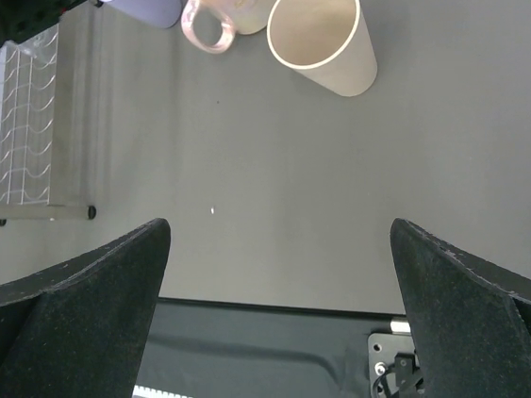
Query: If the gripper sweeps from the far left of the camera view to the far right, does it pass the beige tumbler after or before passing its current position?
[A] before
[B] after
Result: [B]
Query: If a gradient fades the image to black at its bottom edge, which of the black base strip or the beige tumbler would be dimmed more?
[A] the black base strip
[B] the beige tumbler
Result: [A]
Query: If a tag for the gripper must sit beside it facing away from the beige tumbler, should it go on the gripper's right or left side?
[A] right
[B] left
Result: [B]
